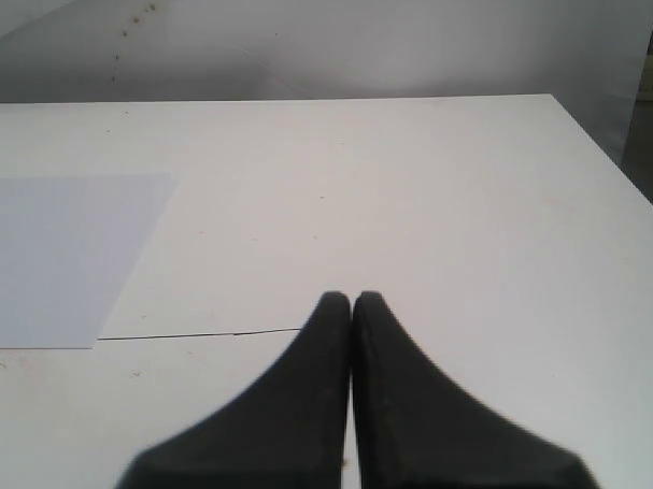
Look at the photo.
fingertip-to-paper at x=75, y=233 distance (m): 0.390
